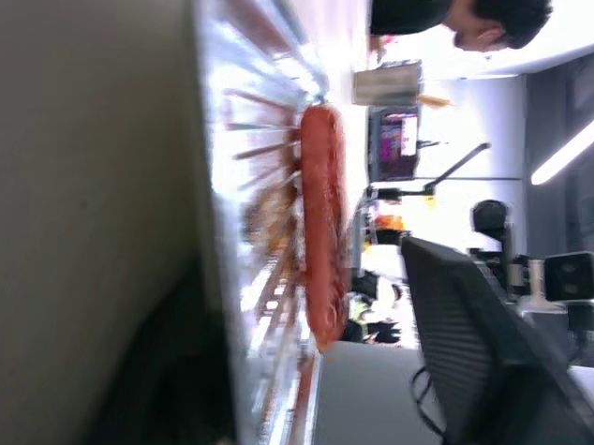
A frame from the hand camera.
Input: quick q: the spot at pixel (332, 301) farther from cam than the spot at pixel (550, 274)?
Output: Nope.
Input: How far into the scene is the spot at pixel (556, 305), counting from the camera? Roughly is fine.
Output: ~35 centimetres.
Input: Which sits in front relative to the camera, the spot at pixel (336, 189) or the spot at pixel (473, 271)?
Output: The spot at pixel (473, 271).
Input: How far does the camera sit from the spot at pixel (131, 322)? Roughly is fine.
Output: ~6 centimetres.
Input: If I'm looking through this camera, how far away is the spot at pixel (319, 186)? Roughly is fine.
Output: ~13 centimetres.
Input: What is the direct line distance between the spot at pixel (473, 271) and the spot at pixel (550, 274)? Roughly is fine.
Output: ~35 centimetres.
